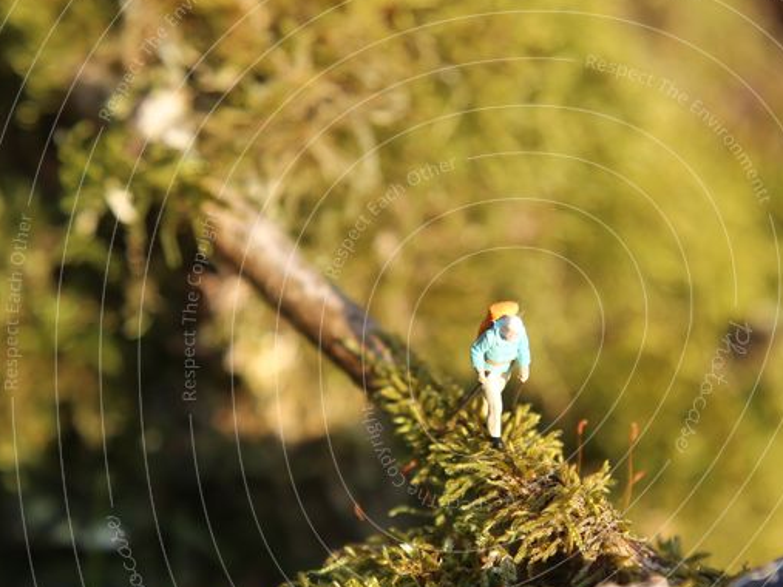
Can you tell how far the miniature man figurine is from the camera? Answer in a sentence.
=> The camera is 16.7 centimeters from the miniature man figurine.
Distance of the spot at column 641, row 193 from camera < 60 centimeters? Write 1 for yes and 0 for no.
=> 1
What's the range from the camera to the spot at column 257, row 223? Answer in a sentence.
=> I'd say 21.5 centimeters.
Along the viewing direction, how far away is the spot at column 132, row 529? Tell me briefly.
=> 25.0 centimeters, roughly.
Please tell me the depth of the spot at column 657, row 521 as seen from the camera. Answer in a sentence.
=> The spot at column 657, row 521 sits about 24.6 centimeters away.
